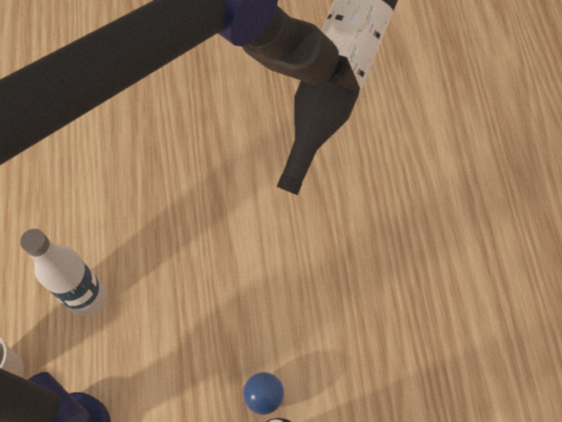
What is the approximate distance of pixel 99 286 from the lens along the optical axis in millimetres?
1035

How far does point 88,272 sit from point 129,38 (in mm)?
497

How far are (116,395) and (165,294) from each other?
160mm

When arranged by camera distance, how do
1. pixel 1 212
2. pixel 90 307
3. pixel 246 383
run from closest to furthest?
pixel 246 383 < pixel 90 307 < pixel 1 212

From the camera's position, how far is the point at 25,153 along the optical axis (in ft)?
3.849

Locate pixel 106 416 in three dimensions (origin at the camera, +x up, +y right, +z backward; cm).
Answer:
(-28.0, -23.8, -97.3)

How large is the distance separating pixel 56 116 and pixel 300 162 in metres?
0.433

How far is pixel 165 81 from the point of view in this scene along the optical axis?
1223 millimetres

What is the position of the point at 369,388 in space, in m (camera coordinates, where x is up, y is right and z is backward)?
(-0.248, 0.124, -1.001)

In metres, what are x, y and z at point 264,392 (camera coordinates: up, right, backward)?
(-0.241, -0.022, -0.947)

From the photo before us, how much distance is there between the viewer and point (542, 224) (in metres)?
1.093

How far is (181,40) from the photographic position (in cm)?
59.8

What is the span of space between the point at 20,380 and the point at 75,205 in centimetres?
43.3

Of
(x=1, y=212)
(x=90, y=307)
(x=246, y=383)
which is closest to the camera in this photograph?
(x=246, y=383)

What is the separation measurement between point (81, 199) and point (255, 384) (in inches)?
16.57

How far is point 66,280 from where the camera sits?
927 mm

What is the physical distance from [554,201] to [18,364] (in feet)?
2.732

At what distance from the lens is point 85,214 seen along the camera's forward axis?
1125 mm

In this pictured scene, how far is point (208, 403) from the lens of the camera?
0.999m

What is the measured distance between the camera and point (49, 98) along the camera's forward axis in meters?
0.506

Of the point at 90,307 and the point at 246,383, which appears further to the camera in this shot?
the point at 90,307
